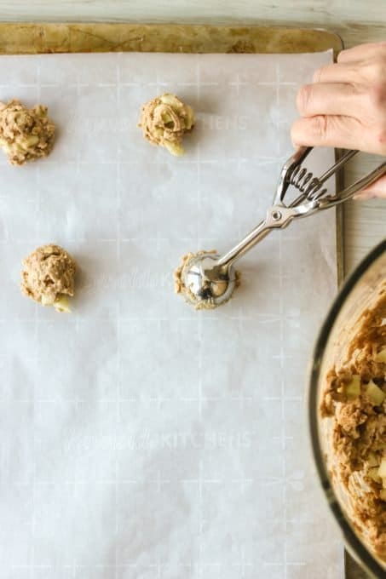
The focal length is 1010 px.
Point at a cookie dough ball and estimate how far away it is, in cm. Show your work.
Pixel: (48, 277)
Endpoints: (43, 245), (58, 311)
Size in the image = √((58 - 43)² + (311 - 245)²) = 68 px
Real size ≈ 4.4 cm
Depth = focal length × real size / size in the image = 1010 × 4.4 / 68 = 65.4 cm
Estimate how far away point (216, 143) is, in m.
0.674
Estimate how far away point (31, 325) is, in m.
0.671
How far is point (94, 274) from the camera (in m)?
0.674
